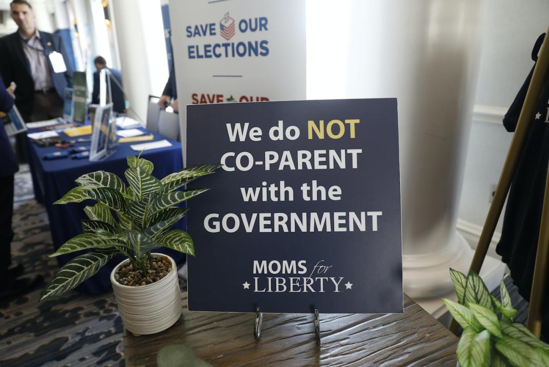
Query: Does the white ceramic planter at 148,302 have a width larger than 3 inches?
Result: Yes
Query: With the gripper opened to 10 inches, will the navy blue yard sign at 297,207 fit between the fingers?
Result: No
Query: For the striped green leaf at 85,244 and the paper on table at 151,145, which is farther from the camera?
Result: The paper on table
